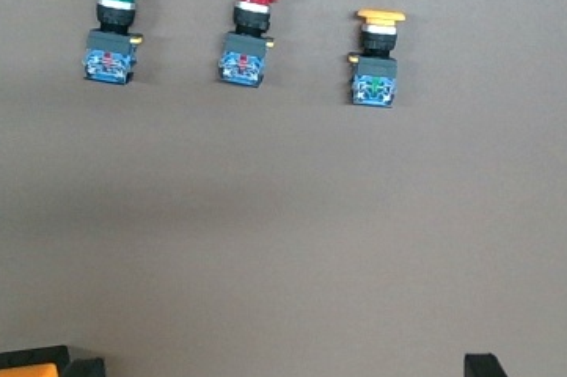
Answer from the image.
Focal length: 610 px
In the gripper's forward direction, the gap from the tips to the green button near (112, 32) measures 328 mm.
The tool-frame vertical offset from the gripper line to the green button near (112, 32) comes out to 112 mm up.
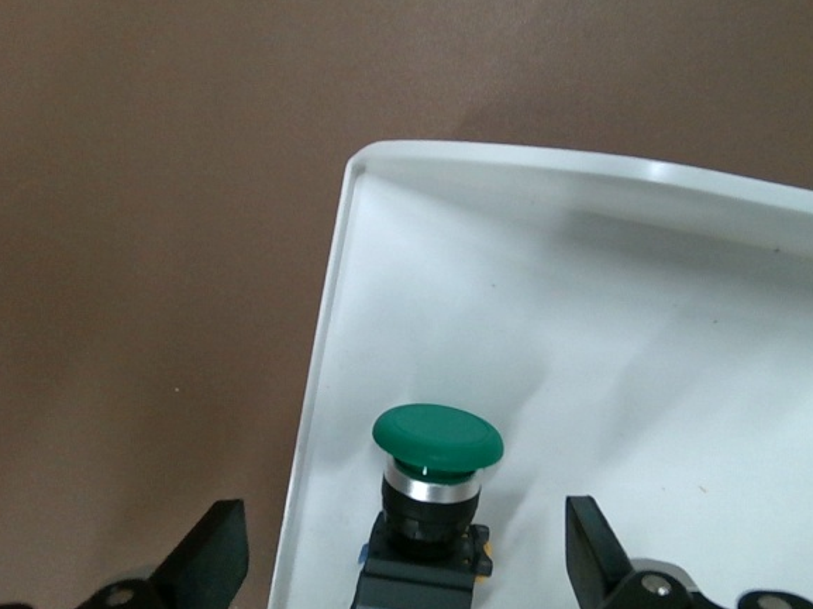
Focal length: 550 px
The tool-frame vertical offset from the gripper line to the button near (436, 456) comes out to 22 mm up.
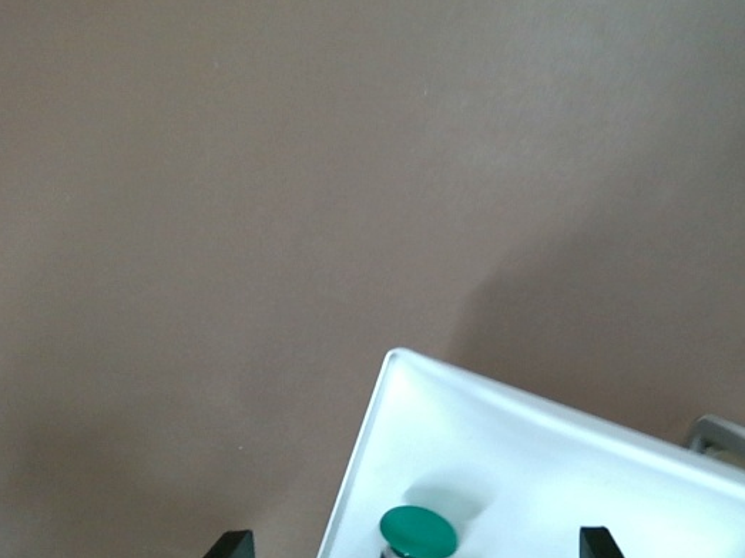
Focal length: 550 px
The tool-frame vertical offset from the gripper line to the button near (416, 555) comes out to 46 mm down.
